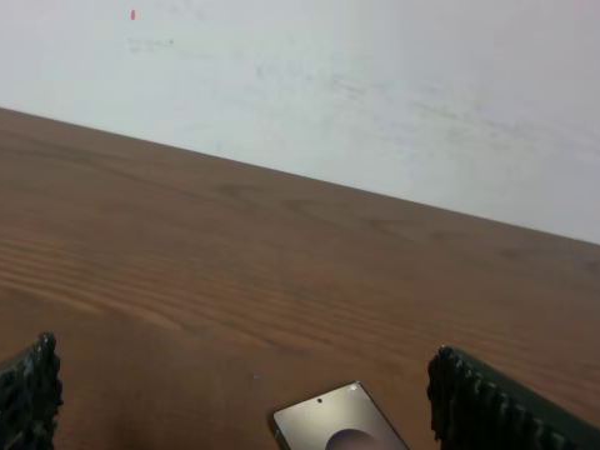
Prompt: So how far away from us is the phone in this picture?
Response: 26.8 cm

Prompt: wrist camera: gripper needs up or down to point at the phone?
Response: down

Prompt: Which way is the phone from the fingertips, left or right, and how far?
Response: right by 5.3 cm

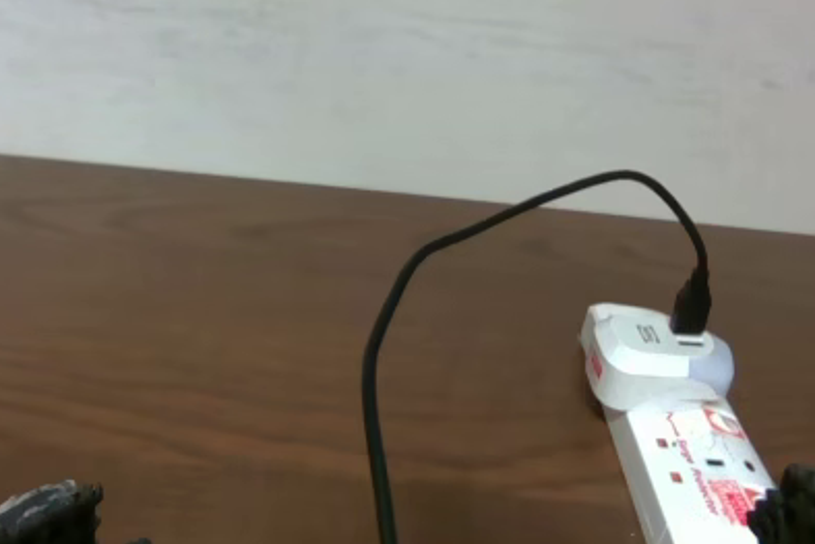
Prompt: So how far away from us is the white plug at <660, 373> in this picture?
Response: 33.9 cm

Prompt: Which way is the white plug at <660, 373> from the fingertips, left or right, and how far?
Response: right by 12.3 cm

